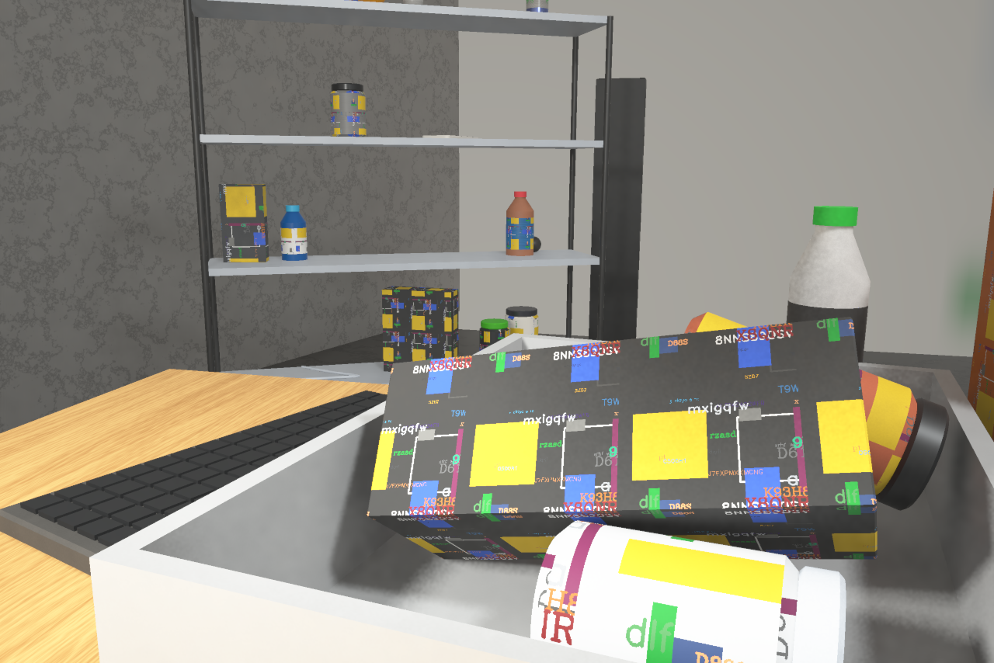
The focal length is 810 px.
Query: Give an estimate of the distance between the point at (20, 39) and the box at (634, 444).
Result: 338.5 cm
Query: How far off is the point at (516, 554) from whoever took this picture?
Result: 39.7 cm
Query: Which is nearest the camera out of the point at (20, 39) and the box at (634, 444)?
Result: the box at (634, 444)
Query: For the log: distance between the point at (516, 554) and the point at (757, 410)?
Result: 14.6 cm
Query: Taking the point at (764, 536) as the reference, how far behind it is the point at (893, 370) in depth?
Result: 19.8 cm
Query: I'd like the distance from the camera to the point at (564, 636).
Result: 28.6 cm
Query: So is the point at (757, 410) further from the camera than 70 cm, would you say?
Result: no
